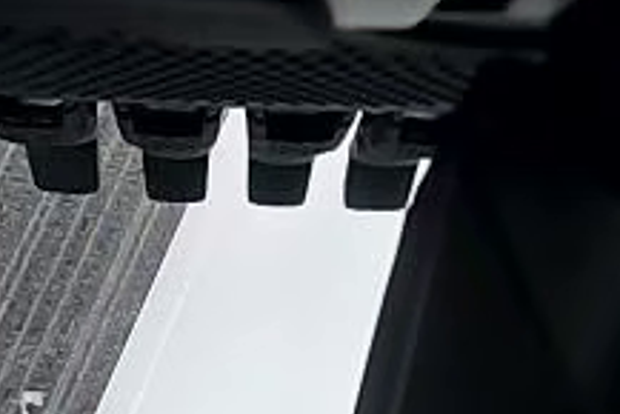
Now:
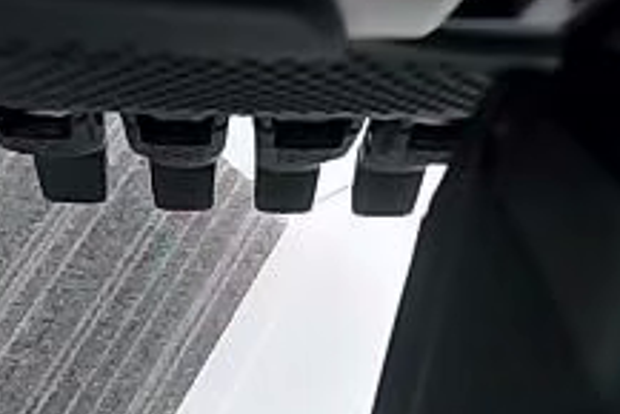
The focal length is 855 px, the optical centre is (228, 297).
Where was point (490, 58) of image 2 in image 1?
on the gripper
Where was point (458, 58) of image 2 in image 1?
on the gripper
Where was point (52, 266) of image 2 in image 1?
out of view
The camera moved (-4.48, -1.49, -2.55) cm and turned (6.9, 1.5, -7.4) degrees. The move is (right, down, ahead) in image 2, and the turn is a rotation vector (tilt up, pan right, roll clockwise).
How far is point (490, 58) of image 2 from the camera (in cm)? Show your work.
In image 1: it moves with the camera, so can't triangulate
Depth by eye ≈ 5.9 cm
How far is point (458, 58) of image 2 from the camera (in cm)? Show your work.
In image 1: it moves with the camera, so can't triangulate
Depth by eye ≈ 6.0 cm
